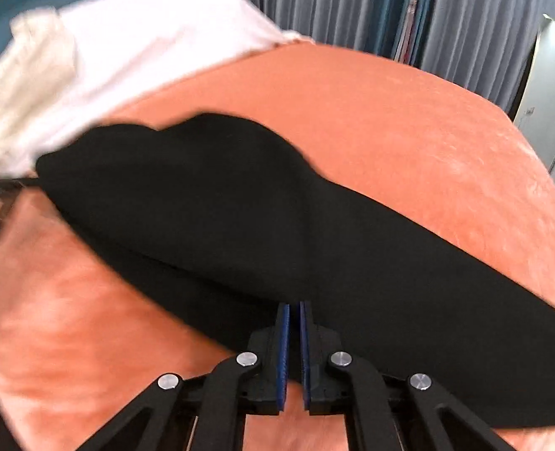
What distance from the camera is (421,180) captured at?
292 mm

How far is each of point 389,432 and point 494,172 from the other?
51.0 centimetres

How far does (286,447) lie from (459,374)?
0.135 metres

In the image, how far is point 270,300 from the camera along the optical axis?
168 millimetres

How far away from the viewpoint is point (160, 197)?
0.741 ft

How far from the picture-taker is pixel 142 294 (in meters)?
0.172

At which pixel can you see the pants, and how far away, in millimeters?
(234, 221), 207 millimeters

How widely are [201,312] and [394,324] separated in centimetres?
13.8

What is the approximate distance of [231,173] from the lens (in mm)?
246

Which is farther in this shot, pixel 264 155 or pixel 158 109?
pixel 158 109

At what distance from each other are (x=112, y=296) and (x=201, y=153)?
17.6 centimetres

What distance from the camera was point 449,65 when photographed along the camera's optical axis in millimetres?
1212

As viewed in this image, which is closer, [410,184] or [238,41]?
[410,184]

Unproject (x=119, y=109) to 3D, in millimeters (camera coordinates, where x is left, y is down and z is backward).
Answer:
(375, -278, -473)

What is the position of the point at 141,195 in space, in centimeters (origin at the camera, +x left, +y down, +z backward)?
(13.6, -3.1, -22.8)

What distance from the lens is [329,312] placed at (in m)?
0.163

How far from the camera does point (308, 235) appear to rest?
20.0 cm

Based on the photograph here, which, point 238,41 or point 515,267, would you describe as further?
point 238,41
